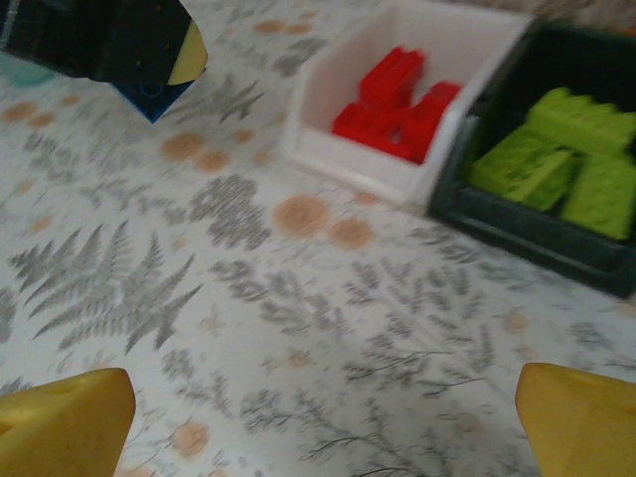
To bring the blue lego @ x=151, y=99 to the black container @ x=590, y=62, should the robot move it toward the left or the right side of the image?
right
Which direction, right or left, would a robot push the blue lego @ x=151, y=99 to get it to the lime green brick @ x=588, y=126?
right
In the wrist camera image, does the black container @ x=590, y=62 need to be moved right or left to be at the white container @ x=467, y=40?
left
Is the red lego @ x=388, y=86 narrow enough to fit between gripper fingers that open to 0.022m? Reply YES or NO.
NO
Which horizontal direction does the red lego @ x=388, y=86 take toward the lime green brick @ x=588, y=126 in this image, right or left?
right
